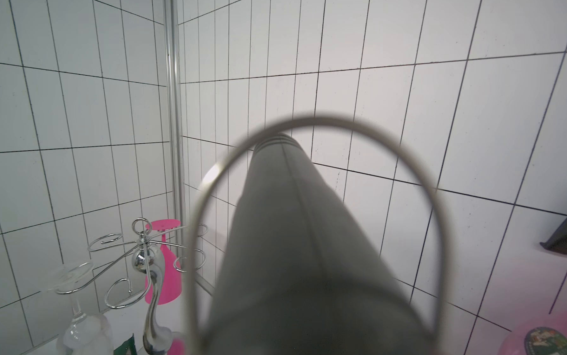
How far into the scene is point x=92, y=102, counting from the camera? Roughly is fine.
Its depth is about 56 cm.
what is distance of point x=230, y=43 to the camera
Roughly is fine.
Its depth is about 53 cm.
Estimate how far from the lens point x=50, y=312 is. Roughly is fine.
It's 58 cm away.
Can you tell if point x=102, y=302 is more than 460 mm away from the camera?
Yes.
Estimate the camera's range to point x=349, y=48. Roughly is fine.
That's 35 cm.
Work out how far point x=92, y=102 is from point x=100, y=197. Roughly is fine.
approx 25 cm
